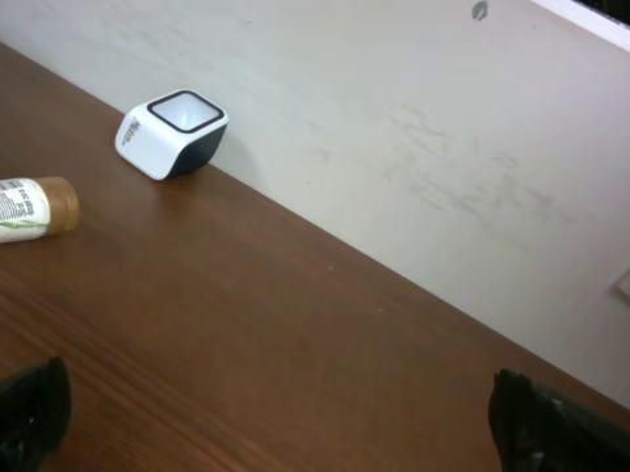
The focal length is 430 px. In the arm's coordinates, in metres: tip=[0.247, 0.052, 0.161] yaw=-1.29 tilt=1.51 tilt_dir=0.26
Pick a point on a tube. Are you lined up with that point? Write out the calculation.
Tube: pixel (8, 210)
Where the gripper would land if lowered straight down: below the image
Offset right in the image ~ -0.150 m
Offset up in the image ~ 0.207 m
Image right, in the arm's axes = (cos(yaw), sin(yaw)) = (cos(-1.29), sin(-1.29)) = (0.277, -0.961)
Image up, in the arm's axes = (-sin(yaw), cos(yaw)) = (0.961, 0.277)
Move = offset right * image right + offset up * image up = -0.150 * (0.277, -0.961) + 0.207 * (0.961, 0.277) = (0.157, 0.201) m
Goal = tip + move = (0.247, 0.052) + (0.157, 0.201) = (0.404, 0.253) m
Length of the move = sqrt(0.157**2 + 0.201**2) = 0.255 m
Lined up (within 0.02 m)? 0.255 >= 0.02, so no
